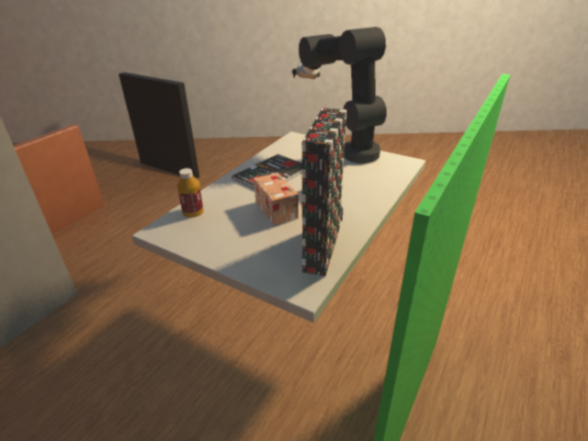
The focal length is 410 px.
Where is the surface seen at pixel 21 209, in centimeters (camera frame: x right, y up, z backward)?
(-109.9, 4.3, -164.5)

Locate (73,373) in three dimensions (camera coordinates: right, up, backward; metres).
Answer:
(-0.881, -0.610, -1.625)

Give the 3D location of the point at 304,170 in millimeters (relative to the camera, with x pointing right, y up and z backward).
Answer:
(19, 91, -744)

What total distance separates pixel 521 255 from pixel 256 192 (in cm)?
172.6

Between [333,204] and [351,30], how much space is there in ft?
1.97

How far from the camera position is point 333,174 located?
777 millimetres

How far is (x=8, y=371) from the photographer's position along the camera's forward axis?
163.6cm

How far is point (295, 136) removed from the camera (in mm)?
1508

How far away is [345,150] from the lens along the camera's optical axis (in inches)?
52.13

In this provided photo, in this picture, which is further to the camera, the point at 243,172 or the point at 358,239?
the point at 243,172

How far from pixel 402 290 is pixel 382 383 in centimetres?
108.2

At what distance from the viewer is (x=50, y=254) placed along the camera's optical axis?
1.81m

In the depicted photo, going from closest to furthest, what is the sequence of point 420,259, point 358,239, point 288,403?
point 420,259, point 358,239, point 288,403

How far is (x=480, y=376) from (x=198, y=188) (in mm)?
1305

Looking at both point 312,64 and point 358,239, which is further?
point 312,64

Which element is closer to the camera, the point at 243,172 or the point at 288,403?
the point at 243,172

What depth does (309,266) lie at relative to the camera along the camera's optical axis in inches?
34.29

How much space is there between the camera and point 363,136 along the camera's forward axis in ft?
4.22

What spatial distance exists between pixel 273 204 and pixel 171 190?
1.99 meters

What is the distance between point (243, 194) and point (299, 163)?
23.2 centimetres

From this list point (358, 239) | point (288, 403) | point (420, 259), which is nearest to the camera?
point (420, 259)

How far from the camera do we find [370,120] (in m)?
1.25

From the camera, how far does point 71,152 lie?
2368 millimetres
